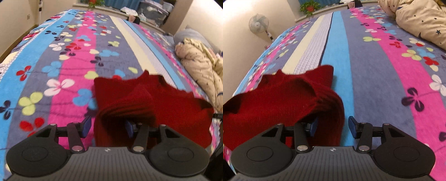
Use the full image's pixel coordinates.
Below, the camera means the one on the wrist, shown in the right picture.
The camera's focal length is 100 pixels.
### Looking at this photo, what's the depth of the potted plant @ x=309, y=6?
1.512 metres

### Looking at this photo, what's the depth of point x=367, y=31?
0.461 metres

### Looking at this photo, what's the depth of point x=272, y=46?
0.898 metres

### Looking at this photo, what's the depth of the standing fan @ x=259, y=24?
1.256 metres

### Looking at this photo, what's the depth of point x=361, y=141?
0.064 metres

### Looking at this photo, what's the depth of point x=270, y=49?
0.862 metres

